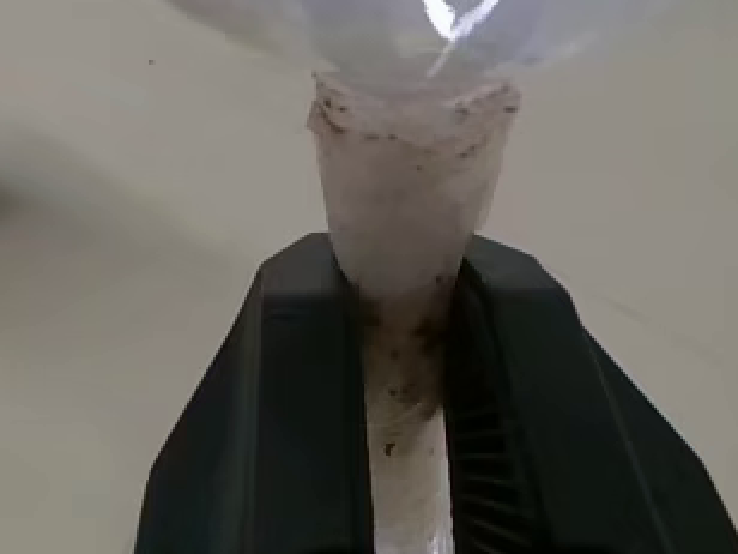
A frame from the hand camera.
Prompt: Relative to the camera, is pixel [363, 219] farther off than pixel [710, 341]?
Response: No

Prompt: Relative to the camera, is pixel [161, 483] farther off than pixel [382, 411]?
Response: No

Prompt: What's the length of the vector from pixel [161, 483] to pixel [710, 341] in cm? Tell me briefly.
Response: A straight line from pixel [161, 483] to pixel [710, 341] would be 20.4 centimeters long.

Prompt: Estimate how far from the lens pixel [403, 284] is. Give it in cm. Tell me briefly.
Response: The distance from the camera to pixel [403, 284] is 8.2 centimeters.

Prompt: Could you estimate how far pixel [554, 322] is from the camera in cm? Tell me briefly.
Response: Seen from the camera, pixel [554, 322] lies at a depth of 7.9 centimeters.

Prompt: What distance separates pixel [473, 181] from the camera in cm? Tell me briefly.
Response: Measured from the camera, pixel [473, 181] is 7.8 centimeters away.

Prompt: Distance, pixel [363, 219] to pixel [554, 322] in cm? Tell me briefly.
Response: Between pixel [363, 219] and pixel [554, 322], the distance is 1.8 centimeters.

